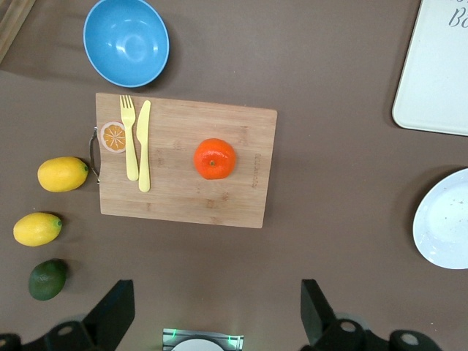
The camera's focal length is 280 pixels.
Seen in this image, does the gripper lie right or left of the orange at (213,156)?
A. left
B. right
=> B. right
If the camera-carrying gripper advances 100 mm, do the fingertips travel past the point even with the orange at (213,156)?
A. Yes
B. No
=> B. No
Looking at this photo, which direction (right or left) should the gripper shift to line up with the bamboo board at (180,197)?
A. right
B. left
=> B. left
